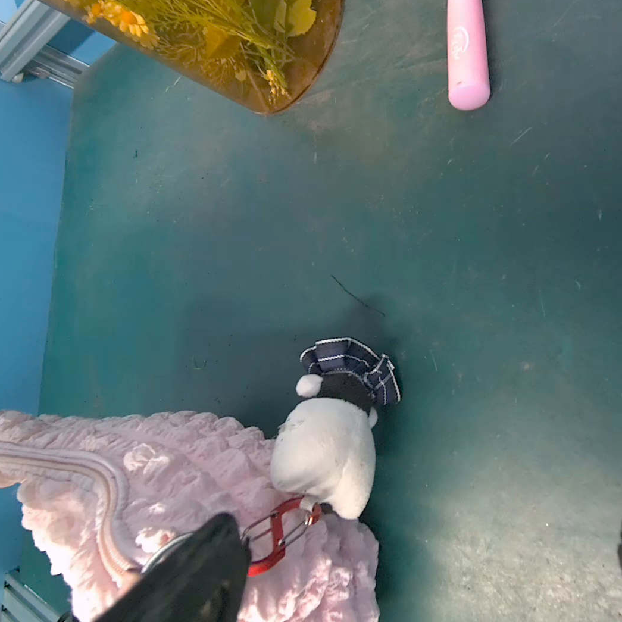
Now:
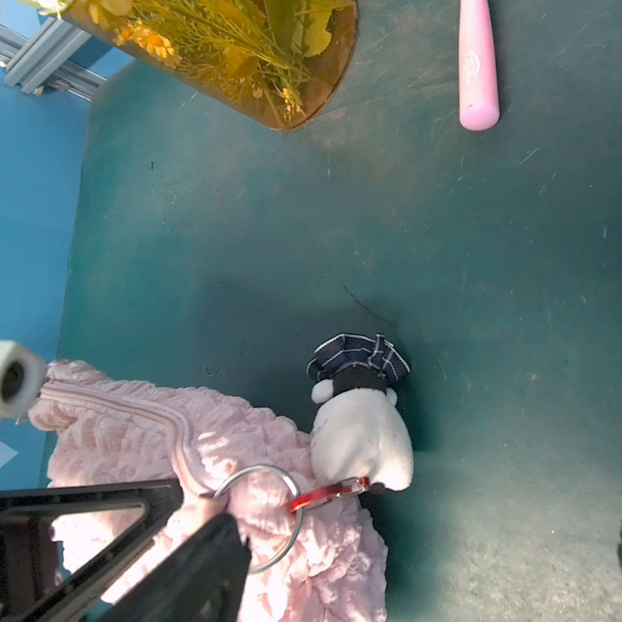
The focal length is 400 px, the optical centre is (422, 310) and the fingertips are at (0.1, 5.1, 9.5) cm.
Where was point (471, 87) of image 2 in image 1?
[460, 63]
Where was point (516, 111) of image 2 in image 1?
[507, 88]
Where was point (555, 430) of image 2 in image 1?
[549, 420]
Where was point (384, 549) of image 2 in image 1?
[373, 545]
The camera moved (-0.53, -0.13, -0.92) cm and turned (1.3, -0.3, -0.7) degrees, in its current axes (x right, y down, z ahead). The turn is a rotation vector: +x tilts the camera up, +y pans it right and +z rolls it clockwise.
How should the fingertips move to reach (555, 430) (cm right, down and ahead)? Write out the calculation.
Match in image 1: (549, 420)
Lens distortion: small
With the camera's turn undone = (549, 420) rotated by (-1.3, 0.3, 0.7) degrees = (551, 432)
Disparity in x = 551 − 555 = -4 px, too small to triangulate
Depth ≈ 22.4 cm
Right of the camera ≈ 7.4 cm
Down from the camera ≈ 6.2 cm
Offset = (right, down, depth) − fingertips = (7.4, 6.2, 22.4) − (0.1, 5.1, 9.5) = (7.3, 1.1, 12.9) cm
If I closed now, would that point be between the fingertips? no
